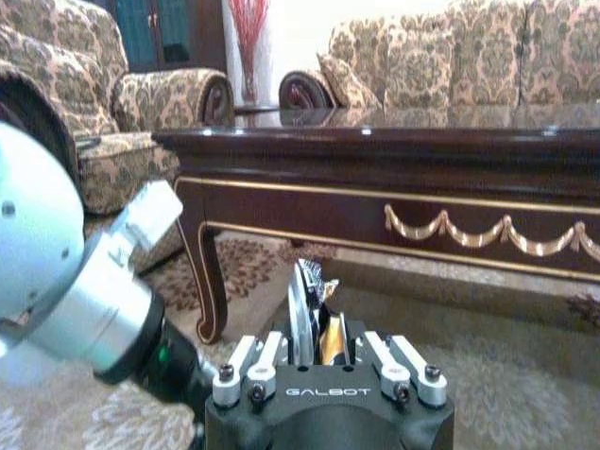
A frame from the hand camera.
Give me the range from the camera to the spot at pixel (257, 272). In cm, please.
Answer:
133.6 centimetres from the camera.
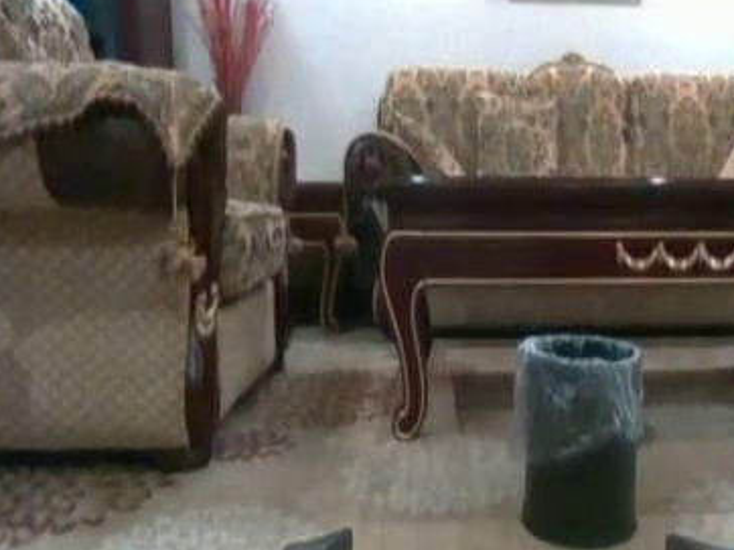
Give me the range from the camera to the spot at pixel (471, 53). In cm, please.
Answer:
357.7 centimetres from the camera.
